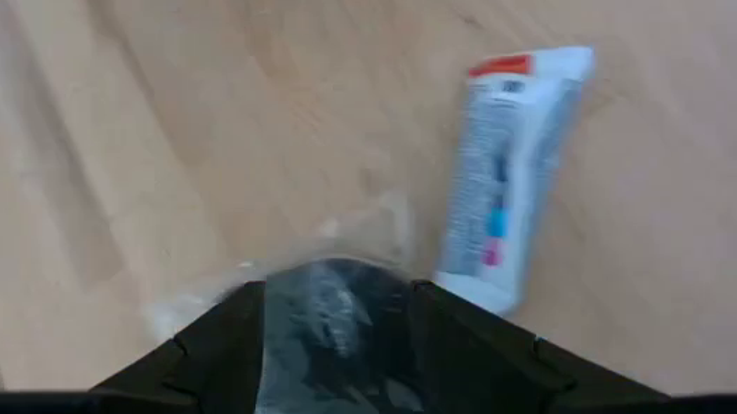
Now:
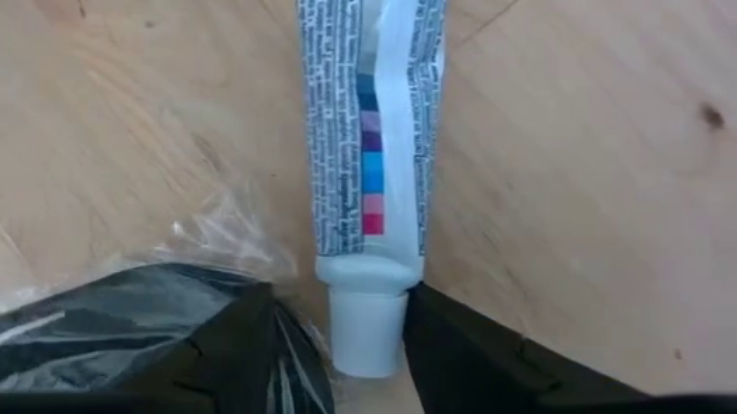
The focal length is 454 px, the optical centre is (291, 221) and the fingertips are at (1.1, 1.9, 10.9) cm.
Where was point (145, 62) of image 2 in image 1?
[330, 113]
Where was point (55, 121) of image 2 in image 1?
[262, 145]
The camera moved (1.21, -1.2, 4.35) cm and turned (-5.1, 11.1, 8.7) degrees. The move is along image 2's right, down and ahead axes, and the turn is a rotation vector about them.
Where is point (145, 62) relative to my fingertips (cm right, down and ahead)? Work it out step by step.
Match in image 1: (330, 113)
Lens distortion: small
Corrected for the turn = (330, 113) rotated by (5.1, -11.1, -8.7) degrees = (221, 70)
Parallax in x = 221 − 145 = 76 px
Pixels from centre = 221 − 291 = -70 px
Depth = (focal length × move right − pixels from centre × move ahead) ÷ parallax = (454 × 1.21 − (-70) × 4.35) ÷ 76 = (549.34 − (-304.5)) ÷ 76 = 853.84 ÷ 76 = 11.2 cm
Right of the camera = (x − centre x) × depth ÷ focal length = (145 − 291) × 11.2 ÷ 454 = -3.6 cm
Down from the camera = (y − centre y) × depth ÷ focal length = (62 − 221) × 11.2 ÷ 454 = -3.9 cm
From the fingertips = (right, down, depth) − fingertips = (-3.6, -3.9, 11.2) − (1.1, 1.9, 10.9) = (-4.7, -5.8, 0.3) cm
Between the fingers? no
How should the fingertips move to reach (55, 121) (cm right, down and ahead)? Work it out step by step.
Match in image 1: (262, 145)
Lens distortion: small
Corrected for the turn = (262, 145) rotated by (5.1, -11.1, -8.7) degrees = (155, 112)
Parallax in x = 155 − 55 = 100 px
Pixels from centre = 155 − 291 = -136 px
Depth = (focal length × move right − pixels from centre × move ahead) ÷ parallax = (454 × 1.21 − (-136) × 4.35) ÷ 100 = (549.34 − (-591.6)) ÷ 100 = 1140.94 ÷ 100 = 11.4 cm
Right of the camera = (x − centre x) × depth ÷ focal length = (55 − 291) × 11.4 ÷ 454 = -5.9 cm
Down from the camera = (y − centre y) × depth ÷ focal length = (121 − 221) × 11.4 ÷ 454 = -2.5 cm
From the fingertips = (right, down, depth) − fingertips = (-5.9, -2.5, 11.4) − (1.1, 1.9, 10.9) = (-7.0, -4.4, 0.5) cm
Between the fingers? no
